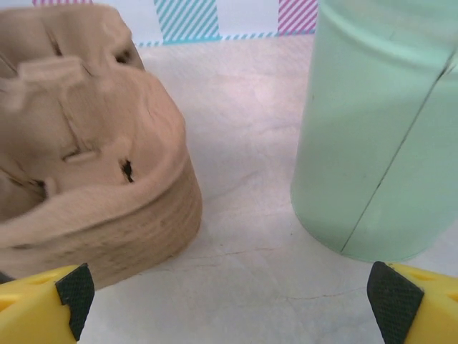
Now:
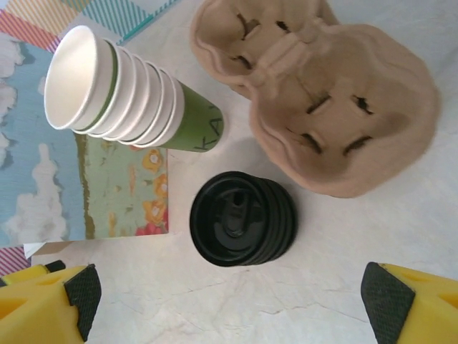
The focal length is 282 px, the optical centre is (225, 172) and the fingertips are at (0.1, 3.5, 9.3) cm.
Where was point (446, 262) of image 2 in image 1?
out of view
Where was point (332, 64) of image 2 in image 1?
[112, 112]
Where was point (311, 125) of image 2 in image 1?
[58, 174]
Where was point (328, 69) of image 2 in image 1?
[106, 116]
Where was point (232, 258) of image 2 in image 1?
out of view
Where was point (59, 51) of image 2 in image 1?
out of view
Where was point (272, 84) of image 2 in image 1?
[18, 92]
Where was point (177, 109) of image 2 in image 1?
out of view
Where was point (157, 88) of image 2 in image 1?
out of view
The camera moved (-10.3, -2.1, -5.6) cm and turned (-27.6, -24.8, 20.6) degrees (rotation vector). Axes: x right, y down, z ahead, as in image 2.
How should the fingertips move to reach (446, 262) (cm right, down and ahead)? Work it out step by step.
Same point in image 1: out of view, so can't triangulate
Estimated depth ≈ 22.4 cm
Right of the camera ≈ 17.8 cm
Down from the camera ≈ 7.2 cm
Offset = (right, down, depth) - fingertips = (17.8, 7.2, 22.4) - (0.1, 3.5, 9.3) = (17.7, 3.7, 13.1) cm
Between the fingers? no
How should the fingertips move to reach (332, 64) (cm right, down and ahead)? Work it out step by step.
Same point in image 1: (112, 112)
Lens distortion: small
With the camera's turn undone = (112, 112) rotated by (27.6, 24.8, -20.6) degrees = (188, -13)
Disparity in x = 188 - 332 = -144 px
Pixels from centre = 188 - 225 = -37 px
Depth = (focal length × move right - pixels from centre × move ahead) / disparity = (282 × (-10.3) - (-37) × (-5.6)) / (-144) = (-2904.6 - 207.2) / (-144) = -3111.8 / (-144) = 21.6 cm
Right of the camera = (x - centre x) × depth / focal length = (332 - 225) × 21.6 / 282 = 8.2 cm
Down from the camera = (y - centre y) × depth / focal length = (64 - 172) × 21.6 / 282 = -8.3 cm
Offset = (right, down, depth) - fingertips = (8.2, -8.3, 21.6) - (0.1, 3.5, 9.3) = (8.1, -11.8, 12.3) cm
Between the fingers? no
